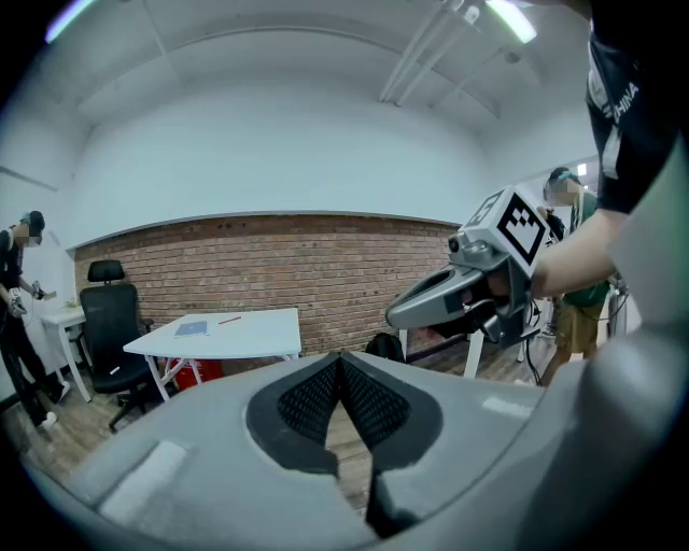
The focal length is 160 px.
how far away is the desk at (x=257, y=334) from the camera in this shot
About 65.5 cm
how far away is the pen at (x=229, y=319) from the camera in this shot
About 84.2 cm
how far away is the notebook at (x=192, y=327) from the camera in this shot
About 63.9 cm
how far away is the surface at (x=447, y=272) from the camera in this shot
About 17.3 cm
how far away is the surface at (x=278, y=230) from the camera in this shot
About 117.5 cm
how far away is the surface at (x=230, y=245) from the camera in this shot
About 108.2 cm
